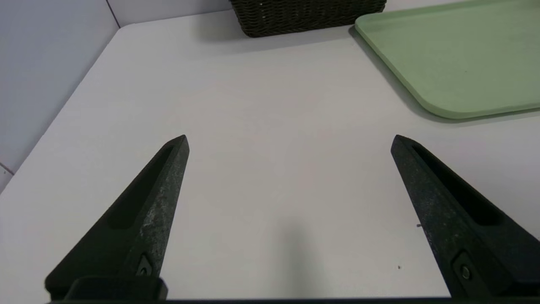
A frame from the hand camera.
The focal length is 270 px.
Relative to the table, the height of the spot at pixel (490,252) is 0.120 meters.
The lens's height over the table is 0.191 meters.
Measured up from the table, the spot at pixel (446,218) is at 0.110 meters.
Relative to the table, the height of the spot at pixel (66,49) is 0.041 meters.
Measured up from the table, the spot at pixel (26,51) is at 0.070 meters.
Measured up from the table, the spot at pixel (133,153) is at 0.000 meters.
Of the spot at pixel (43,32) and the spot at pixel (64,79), the spot at pixel (64,79) is lower.
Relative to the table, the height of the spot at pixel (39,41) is 0.070 meters.
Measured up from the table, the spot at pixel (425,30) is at 0.000 meters.
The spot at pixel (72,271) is 0.133 meters above the table.
